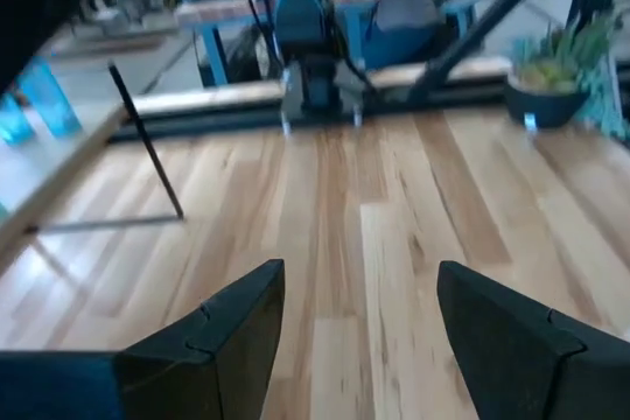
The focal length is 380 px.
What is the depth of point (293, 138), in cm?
54.9
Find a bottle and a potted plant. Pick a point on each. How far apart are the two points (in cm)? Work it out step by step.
Bottle: at (40, 85), depth ≈ 28.4 cm
Potted plant: at (547, 93), depth ≈ 43.9 cm
Difference in the image plane ≈ 47.6 cm
Depth difference = 43.9 - 28.4 = 15.5 cm
Straight-line distance = sqrt(difference in the image plane^2 + depth difference^2) = sqrt(47.6^2 + 15.5^2) = 50.1 cm
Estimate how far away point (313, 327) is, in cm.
30.4
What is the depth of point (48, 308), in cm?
35.1
